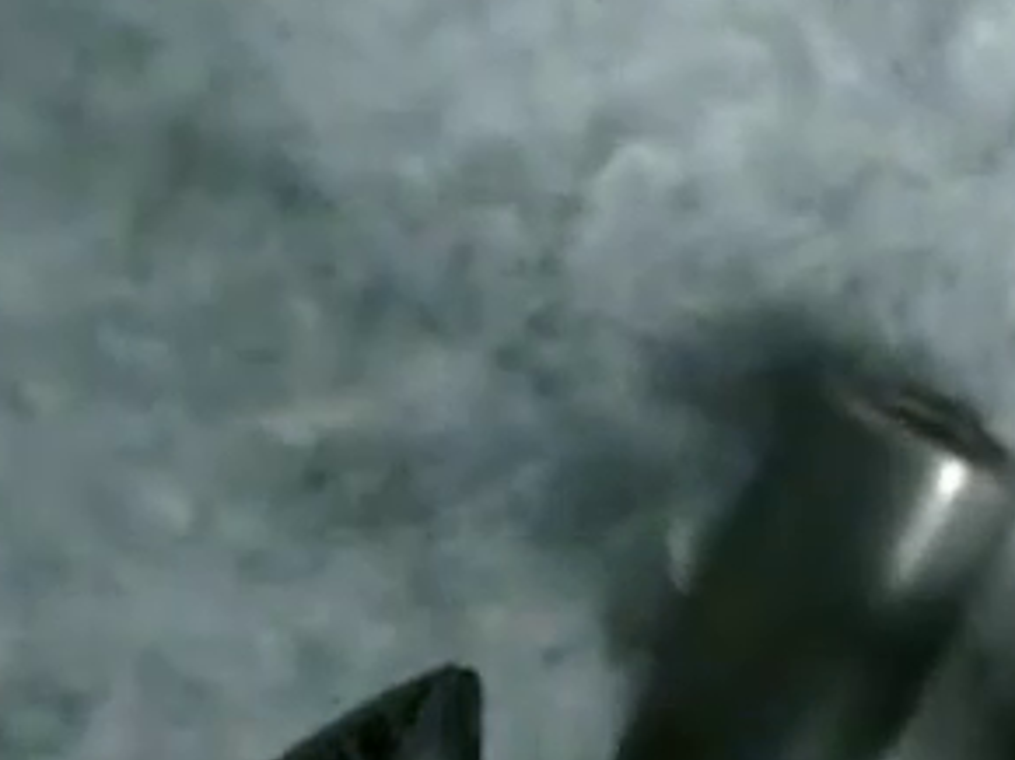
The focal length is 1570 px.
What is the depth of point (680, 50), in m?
0.116
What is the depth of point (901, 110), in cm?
11.4
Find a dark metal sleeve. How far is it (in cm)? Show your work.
Position in the image: (810, 621)
Opposite edges: (702, 560), (930, 683)
Size in pixels = √((930 - 702)² + (683 - 560)²) = 259 px
Real size ≈ 1.9 cm
Distance from the camera = focal length × real size / size in pixels = 1570 × 1.9 / 259 = 11.5 cm
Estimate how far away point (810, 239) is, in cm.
11.7
